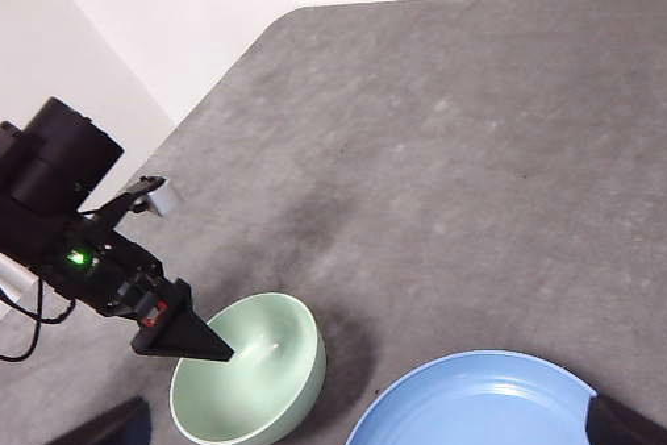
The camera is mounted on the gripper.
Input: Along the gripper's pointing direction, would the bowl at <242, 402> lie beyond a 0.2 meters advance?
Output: Yes.
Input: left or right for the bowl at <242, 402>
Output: Left.
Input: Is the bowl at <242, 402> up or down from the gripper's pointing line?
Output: Down.
